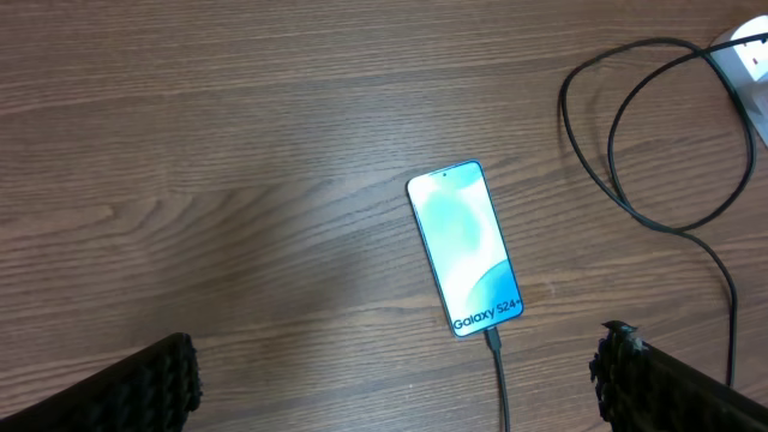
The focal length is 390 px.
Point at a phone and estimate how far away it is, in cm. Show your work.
Location: (449, 196)
Opposite edges: (441, 169), (491, 325)
Size in the image = √((491 − 441)² + (325 − 169)²) = 164 px
Actual size ≈ 15.8 cm
Distance = focal length × actual size ÷ size in the image = 390 × 15.8 ÷ 164 = 37.6 cm
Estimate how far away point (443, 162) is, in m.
0.377
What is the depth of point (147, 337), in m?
0.331
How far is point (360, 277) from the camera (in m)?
0.362
